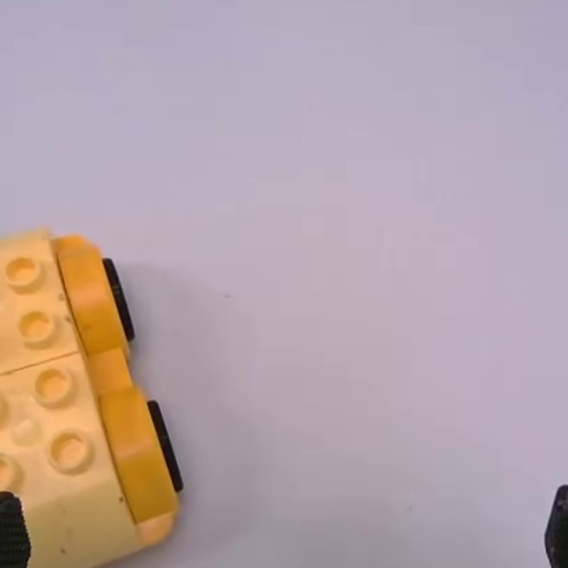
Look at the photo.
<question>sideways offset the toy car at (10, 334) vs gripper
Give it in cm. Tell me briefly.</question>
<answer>I'd say 6.8 cm left.</answer>
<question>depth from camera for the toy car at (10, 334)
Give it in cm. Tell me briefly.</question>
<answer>I'd say 13.3 cm.</answer>
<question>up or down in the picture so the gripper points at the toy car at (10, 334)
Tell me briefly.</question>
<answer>Up.</answer>
